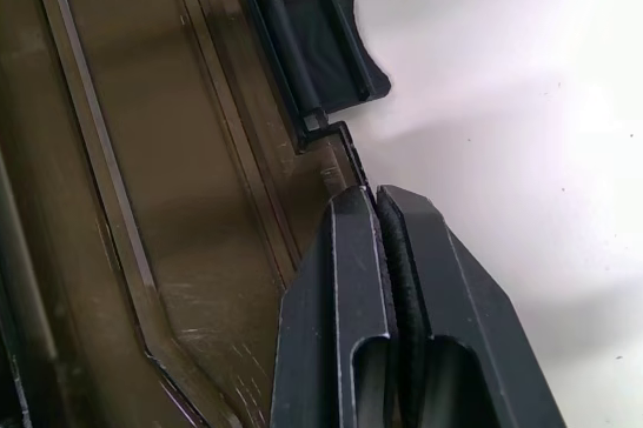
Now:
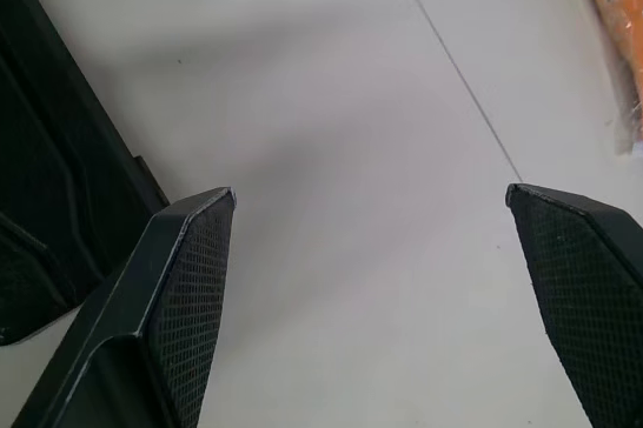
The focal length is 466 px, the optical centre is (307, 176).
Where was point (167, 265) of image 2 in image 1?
on the gripper
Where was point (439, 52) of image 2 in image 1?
out of view
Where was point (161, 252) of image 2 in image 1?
on the gripper
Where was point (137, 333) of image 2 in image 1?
on the gripper
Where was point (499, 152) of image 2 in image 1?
out of view
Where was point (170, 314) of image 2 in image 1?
on the gripper
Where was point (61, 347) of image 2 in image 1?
on the gripper
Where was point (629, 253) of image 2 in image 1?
on the gripper
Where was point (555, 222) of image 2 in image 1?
on the gripper
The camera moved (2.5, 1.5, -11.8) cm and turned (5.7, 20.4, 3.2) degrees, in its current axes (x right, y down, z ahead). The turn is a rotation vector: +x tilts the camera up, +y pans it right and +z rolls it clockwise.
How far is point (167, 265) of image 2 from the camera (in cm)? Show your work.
In image 1: it moves with the camera, so can't triangulate
Depth by eye ~ 6.5 cm
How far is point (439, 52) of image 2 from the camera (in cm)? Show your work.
In image 1: out of view, so can't triangulate
Depth by eye ~ 35.7 cm
